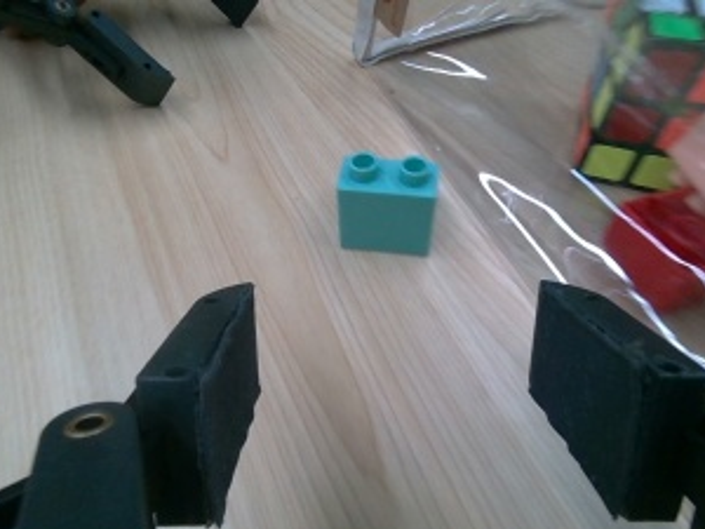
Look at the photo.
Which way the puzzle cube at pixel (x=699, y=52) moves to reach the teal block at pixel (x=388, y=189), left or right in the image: left.
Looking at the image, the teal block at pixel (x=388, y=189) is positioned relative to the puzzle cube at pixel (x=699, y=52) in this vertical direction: down.
